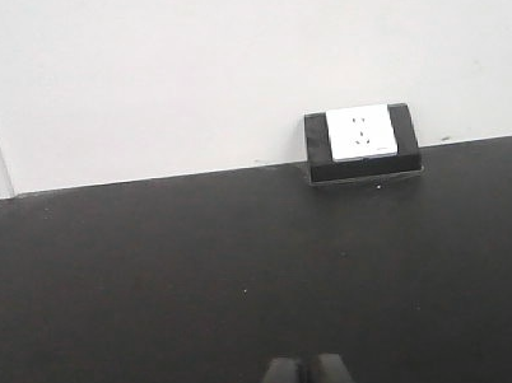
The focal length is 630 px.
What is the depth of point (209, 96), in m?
0.849
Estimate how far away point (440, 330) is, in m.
0.508
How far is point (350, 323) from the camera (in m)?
0.530
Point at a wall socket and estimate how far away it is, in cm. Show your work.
Pixel: (362, 132)
Edge pixels: (328, 136), (393, 128)
Apparent size = √((393 - 328)² + (136 - 128)²) = 65 px
Actual size ≈ 8.6 cm
Depth = focal length × actual size / apparent size = 630 × 8.6 / 65 = 83.4 cm
